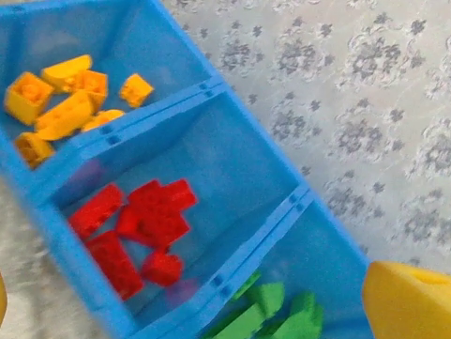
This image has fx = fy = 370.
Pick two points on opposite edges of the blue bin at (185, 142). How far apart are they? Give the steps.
Real size ≈ 24.7 cm
Edges: (66, 276), (259, 125)
Size in the image = √((259 − 66)² + (276 − 125)²) = 245 px
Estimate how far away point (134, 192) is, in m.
0.367
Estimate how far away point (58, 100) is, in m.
0.427
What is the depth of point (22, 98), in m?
0.364
